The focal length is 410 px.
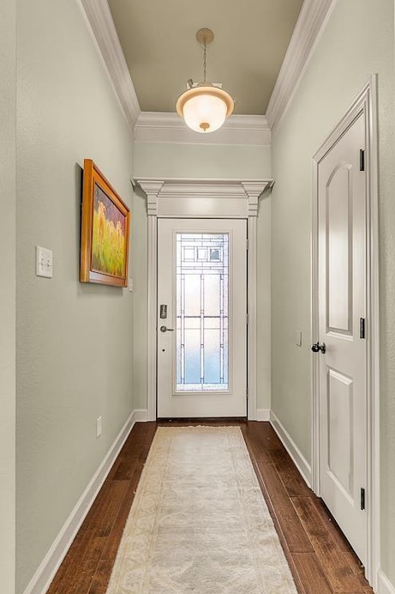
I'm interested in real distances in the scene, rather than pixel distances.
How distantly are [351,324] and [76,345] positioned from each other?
1343 mm

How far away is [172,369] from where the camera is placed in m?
3.95

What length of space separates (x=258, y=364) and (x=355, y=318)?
2.19 m

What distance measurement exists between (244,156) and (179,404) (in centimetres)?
246

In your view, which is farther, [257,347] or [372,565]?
[257,347]

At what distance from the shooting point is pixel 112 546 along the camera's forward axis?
6.38 ft

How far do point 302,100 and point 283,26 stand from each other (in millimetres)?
453

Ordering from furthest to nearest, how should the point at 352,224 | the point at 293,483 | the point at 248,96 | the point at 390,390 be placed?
1. the point at 248,96
2. the point at 293,483
3. the point at 352,224
4. the point at 390,390

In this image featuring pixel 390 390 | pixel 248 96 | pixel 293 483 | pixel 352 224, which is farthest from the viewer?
pixel 248 96

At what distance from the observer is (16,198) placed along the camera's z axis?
1.43m

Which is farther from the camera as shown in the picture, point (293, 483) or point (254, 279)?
point (254, 279)

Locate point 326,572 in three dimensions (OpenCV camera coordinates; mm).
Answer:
(544, 1156, 1722)

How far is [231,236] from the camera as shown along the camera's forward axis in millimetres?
3945

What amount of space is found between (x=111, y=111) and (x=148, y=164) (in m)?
0.98

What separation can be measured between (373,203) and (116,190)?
2.06m

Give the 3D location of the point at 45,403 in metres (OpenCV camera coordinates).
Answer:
(-0.62, 0.43, 1.70)

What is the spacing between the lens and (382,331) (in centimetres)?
156

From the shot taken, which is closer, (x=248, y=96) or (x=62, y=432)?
(x=62, y=432)

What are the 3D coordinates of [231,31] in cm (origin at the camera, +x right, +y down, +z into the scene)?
(22, -171, 264)

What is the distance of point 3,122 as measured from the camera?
4.61ft

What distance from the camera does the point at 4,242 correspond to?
1.40 meters

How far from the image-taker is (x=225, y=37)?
8.88ft

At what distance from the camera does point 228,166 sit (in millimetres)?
3928
